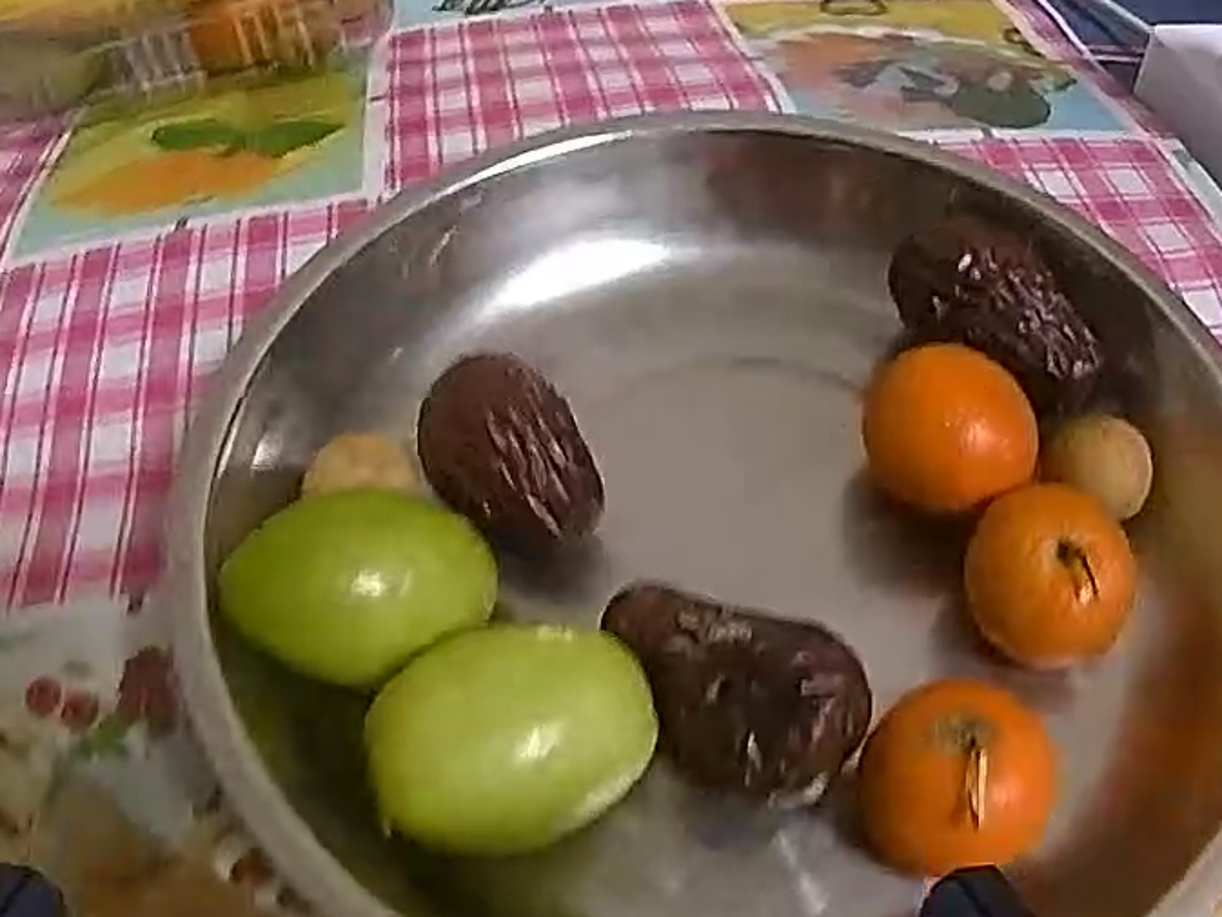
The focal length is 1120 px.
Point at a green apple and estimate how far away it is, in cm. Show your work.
Position in the image: (505, 736)
Opposite edges: (365, 740), (656, 740)
Span in pixels = 656 − 365 = 291 px
Physical span ≈ 5.0 cm
Depth = focal length × physical span / span in pixels = 1120 × 5.0 / 291 = 19.2 cm
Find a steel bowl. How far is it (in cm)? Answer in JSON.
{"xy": [687, 269], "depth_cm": 28.3}
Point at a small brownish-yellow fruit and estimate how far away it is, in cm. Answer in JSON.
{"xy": [1101, 458], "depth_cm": 21.6}
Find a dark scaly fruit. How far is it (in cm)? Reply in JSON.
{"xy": [968, 276], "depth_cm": 23.3}
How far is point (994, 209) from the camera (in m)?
0.25
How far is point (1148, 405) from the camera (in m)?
0.23
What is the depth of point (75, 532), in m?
0.27
